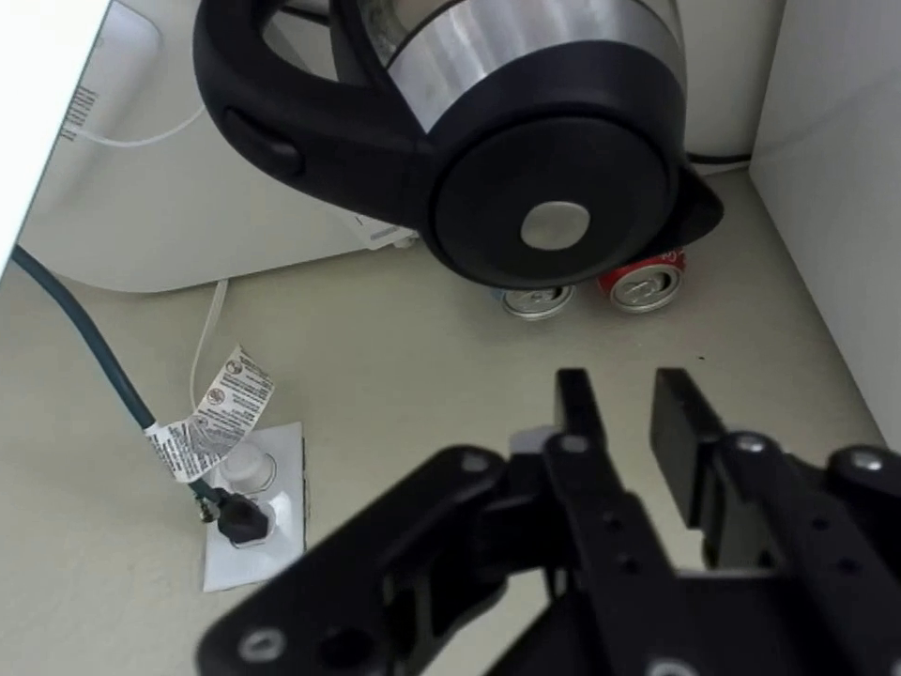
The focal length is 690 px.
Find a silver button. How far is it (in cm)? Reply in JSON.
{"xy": [556, 226], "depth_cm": 26.0}
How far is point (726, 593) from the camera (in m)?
0.092
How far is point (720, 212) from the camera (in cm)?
28.4
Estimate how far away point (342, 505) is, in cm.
46.9
